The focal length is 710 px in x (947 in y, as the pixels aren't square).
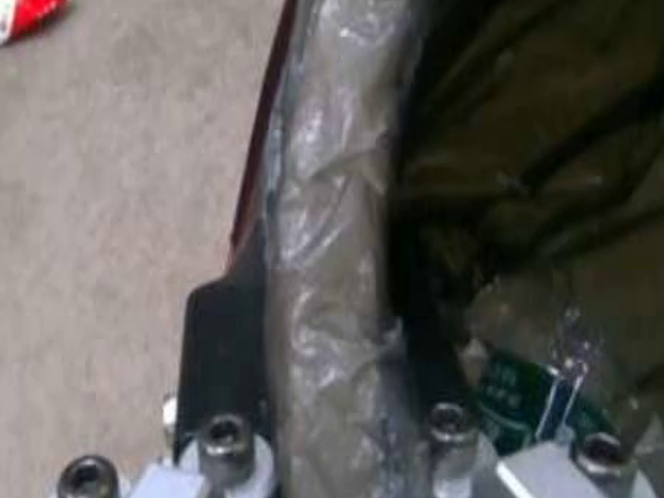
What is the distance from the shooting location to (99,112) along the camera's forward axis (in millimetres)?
792

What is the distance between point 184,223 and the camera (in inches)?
27.78

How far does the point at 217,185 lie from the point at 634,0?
56.8 centimetres

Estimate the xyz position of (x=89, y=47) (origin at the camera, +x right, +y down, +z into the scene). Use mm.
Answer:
(-303, -189, 854)

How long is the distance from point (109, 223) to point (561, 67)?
57.4 centimetres

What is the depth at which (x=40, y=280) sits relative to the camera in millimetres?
660

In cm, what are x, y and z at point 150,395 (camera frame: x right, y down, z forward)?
(-15.8, 9.5, 60.1)

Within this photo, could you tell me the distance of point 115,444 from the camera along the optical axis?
57.3cm

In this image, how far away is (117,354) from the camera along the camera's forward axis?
2.039 ft

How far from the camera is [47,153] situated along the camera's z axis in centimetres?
75.4

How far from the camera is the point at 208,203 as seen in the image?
0.722m

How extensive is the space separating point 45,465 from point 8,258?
191mm

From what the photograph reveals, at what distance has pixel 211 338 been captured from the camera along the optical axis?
0.379ft

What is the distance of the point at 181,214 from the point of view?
0.713 m

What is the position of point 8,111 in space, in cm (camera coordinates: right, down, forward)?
(-37.9, -12.1, 78.8)
